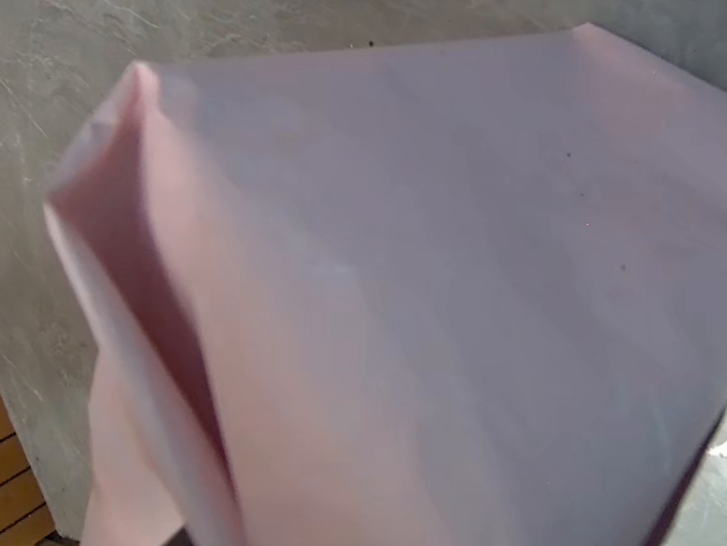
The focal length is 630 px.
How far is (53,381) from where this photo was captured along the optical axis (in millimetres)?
565

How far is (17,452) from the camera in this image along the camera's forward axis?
73.3 cm

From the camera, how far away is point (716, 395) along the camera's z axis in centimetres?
8.6

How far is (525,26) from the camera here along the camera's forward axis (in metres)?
0.178

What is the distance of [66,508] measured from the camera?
653mm

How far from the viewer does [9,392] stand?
0.645 m

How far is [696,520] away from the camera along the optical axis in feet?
0.667

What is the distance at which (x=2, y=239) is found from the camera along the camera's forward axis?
532 mm

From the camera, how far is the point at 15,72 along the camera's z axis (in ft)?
1.385
